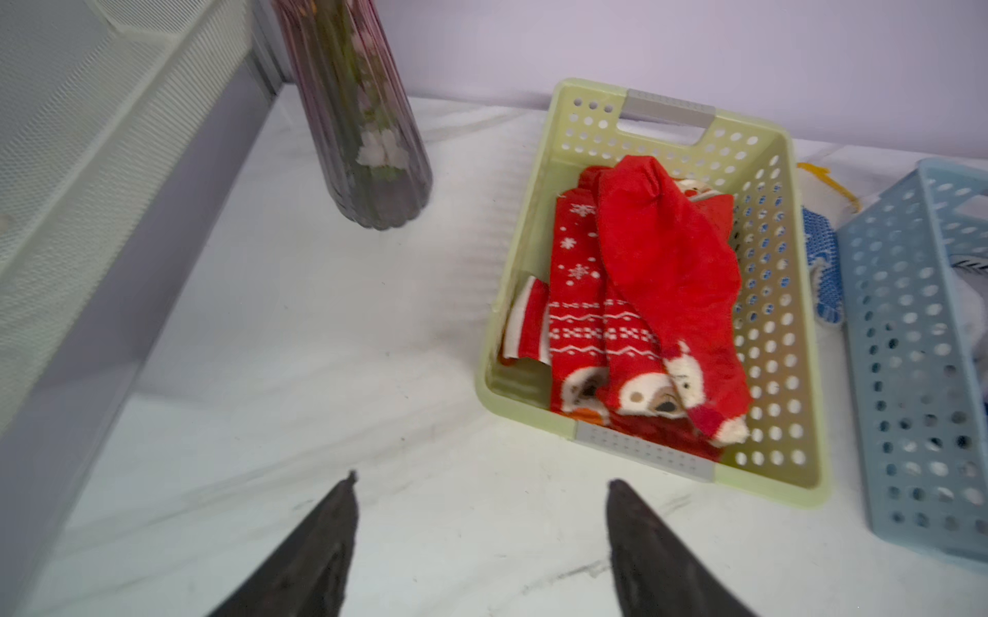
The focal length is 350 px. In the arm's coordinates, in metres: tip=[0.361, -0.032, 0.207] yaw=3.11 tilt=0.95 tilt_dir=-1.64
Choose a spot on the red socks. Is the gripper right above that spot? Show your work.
Red socks: at (642, 298)
Where the gripper would land: (473, 497)
Offset right in the picture ≈ 0.121 m
Offset up in the picture ≈ 0.123 m
Picture right, in the arm's axes = (cos(yaw), sin(yaw)) = (cos(3.11), sin(3.11)) = (-1.000, 0.032)
Picture up, in the arm's axes = (-sin(yaw), cos(yaw)) = (-0.032, -1.000)
Move = offset right × picture right + offset up × picture up = 0.121 × (-1.000, 0.032) + 0.123 × (-0.032, -1.000) = (-0.125, -0.119) m
New position = tip + move = (0.361, -0.032) + (-0.125, -0.119) = (0.236, -0.151) m
Distance to move = √((-0.125)² + (-0.119)²) = 0.173 m
Lined up (within 0.02 m)? 0.173 ≥ 0.02, so no
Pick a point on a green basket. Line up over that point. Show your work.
Green basket: at (769, 330)
Where the gripper would land: (473, 497)
Offset right in the picture ≈ 0.221 m
Offset up in the picture ≈ 0.105 m
Picture right, in the arm's axes = (cos(yaw), sin(yaw)) = (cos(3.11), sin(3.11)) = (-1.000, 0.032)
Picture up, in the arm's axes = (-sin(yaw), cos(yaw)) = (-0.032, -1.000)
Move = offset right × picture right + offset up × picture up = 0.221 × (-1.000, 0.032) + 0.105 × (-0.032, -1.000) = (-0.224, -0.098) m
New position = tip + move = (0.361, -0.032) + (-0.224, -0.098) = (0.137, -0.130) m
Distance to move = √((-0.224)² + (-0.098)²) = 0.244 m
Lined up already (within 0.02 m)? 0.244 ≥ 0.02, so no
